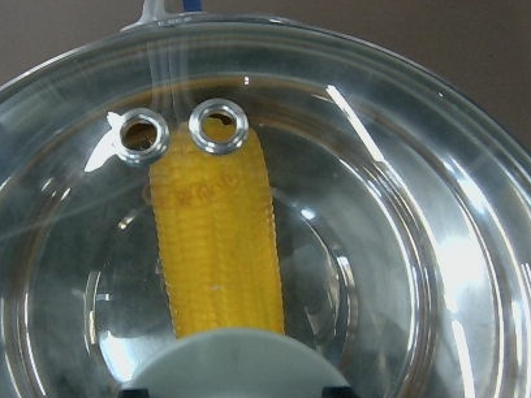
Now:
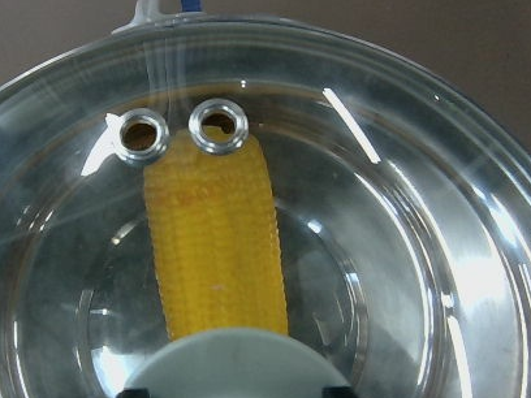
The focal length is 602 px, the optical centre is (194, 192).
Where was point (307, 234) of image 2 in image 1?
[303, 228]
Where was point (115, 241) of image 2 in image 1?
[119, 227]
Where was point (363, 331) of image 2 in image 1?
[354, 311]
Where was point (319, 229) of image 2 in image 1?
[315, 222]
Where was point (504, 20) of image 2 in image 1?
[489, 21]
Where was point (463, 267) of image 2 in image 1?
[447, 248]
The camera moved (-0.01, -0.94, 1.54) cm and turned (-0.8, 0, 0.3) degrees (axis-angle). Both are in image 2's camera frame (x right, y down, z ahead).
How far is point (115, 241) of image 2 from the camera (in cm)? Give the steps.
Match in image 1: (119, 227)
Lens distortion: small
Corrected for the turn = (119, 227) rotated by (0.8, 0, -0.3) degrees = (119, 219)
Shift in y = 219 - 241 = -22 px
Pixels from centre = 219 - 192 = 27 px
Depth = (focal length · move down - pixels from centre · move ahead) / shift = (602 · (-0.94) - 27 · 1.54) / (-22) = (-565.88 - 41.58) / (-22) = -607.46 / (-22) = 27.6 cm
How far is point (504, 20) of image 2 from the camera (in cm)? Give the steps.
Match in image 1: (489, 21)
Lens distortion: small
Corrected for the turn = (489, 21) rotated by (0.8, 0, -0.3) degrees = (489, 10)
Shift in x = 489 - 504 = -15 px
Pixels from centre = 489 - 194 = 295 px
Depth = (focal length · move right - pixels from centre · move ahead) / shift = (602 · (-0.01) - 295 · 1.54) / (-15) = (-6.02 - 454.3) / (-15) = -460.32 / (-15) = 30.7 cm
